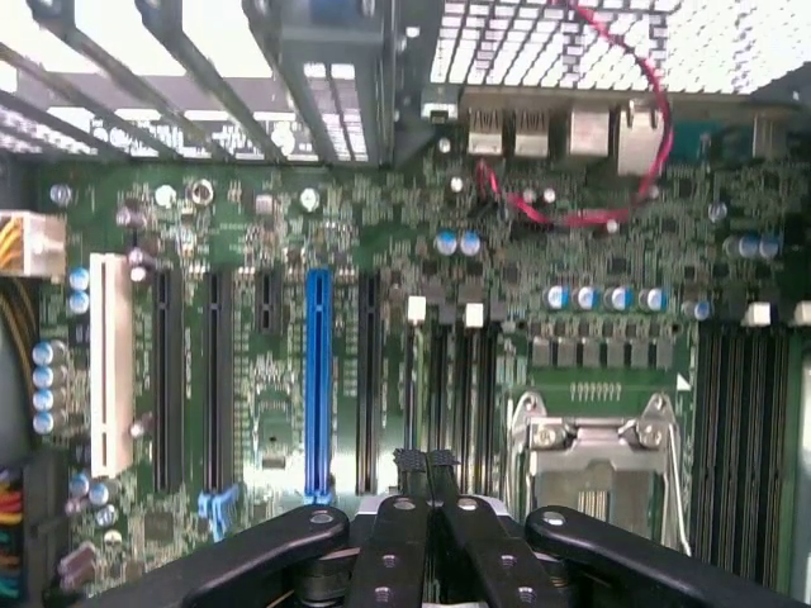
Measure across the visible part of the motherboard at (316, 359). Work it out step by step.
Real span ≈ 27.4 cm
Endpoints: (35, 379), (699, 334)
Span in the image = √((699 − 35)² + (379 − 334)²) = 666 px
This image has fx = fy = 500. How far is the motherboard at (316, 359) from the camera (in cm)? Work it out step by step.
Depth = focal length × real span ÷ span in the image = 500 × 27.4 ÷ 666 = 20.6 cm
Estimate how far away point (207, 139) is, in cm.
17.3
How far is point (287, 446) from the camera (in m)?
0.208
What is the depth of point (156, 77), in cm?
12.2
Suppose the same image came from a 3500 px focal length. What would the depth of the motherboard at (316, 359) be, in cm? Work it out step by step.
Depth = focal length × real span ÷ span in the image = 3500 × 27.4 ÷ 666 = 144.0 cm
